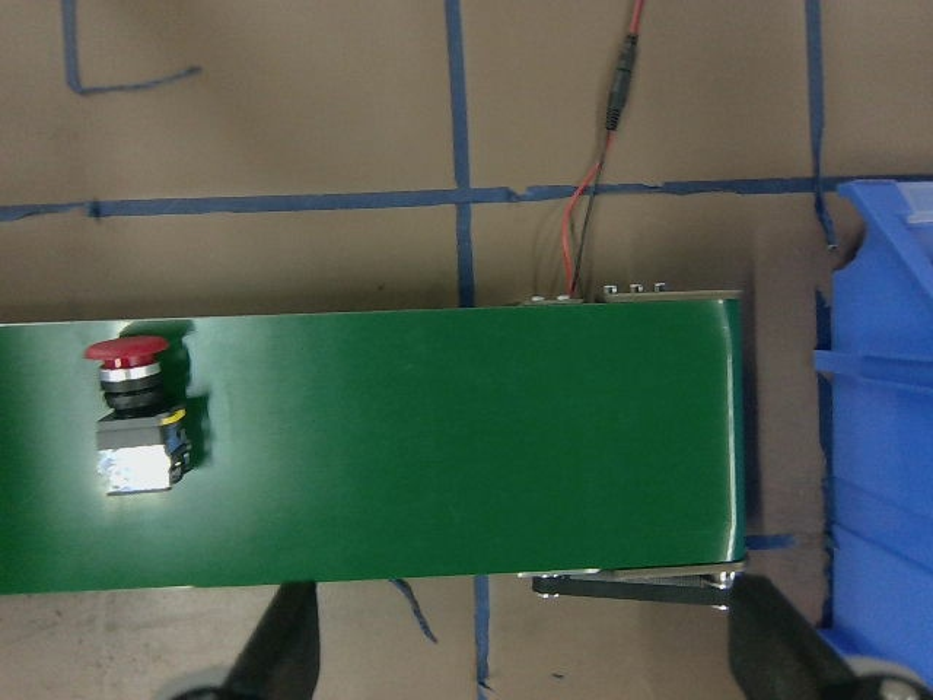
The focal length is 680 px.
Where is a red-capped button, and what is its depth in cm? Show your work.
Pixel: (134, 350)
Edges: (85, 356), (165, 349)
Span in pixels = √((165 - 85)² + (356 - 349)²) = 80 px
True span ≈ 4.0 cm
Distance from the camera = focal length × true span / span in pixels = 680 × 4.0 / 80 = 34.0 cm
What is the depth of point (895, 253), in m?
0.363
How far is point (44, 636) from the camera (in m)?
0.444
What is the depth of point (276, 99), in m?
0.432
